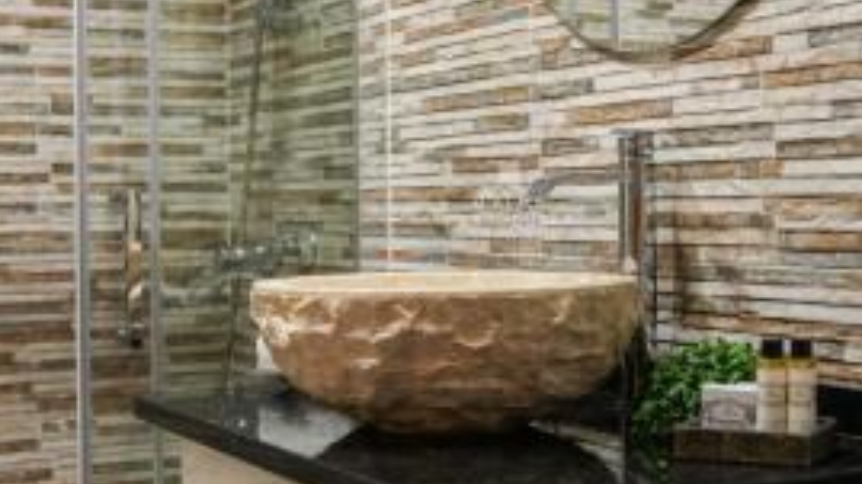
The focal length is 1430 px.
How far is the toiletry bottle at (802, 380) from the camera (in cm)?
130.3
